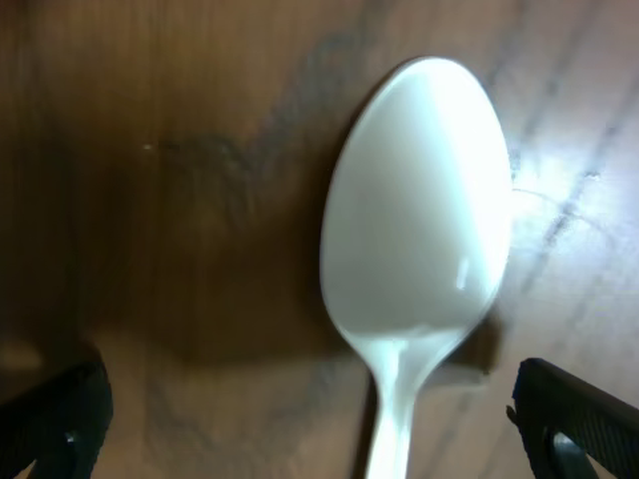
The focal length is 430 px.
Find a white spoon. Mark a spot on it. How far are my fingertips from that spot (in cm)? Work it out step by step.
Where the fingertips would meet: at (302, 396), depth ≈ 9.5 cm
White spoon: at (418, 214), depth ≈ 8.5 cm
Forward = object depth - fingertip depth = 8.5 - 9.5 = -1.0 cm
Right of the fingertips ≈ 2.3 cm
Down from the fingertips ≈ -3.9 cm
Straight-line distance = √(forward² + right² + down²) = √((-1.0)² + 2.3² + (-3.9)²) = 4.6 cm
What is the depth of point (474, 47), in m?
0.076
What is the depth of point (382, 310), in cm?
9.2
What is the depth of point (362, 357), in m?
0.096
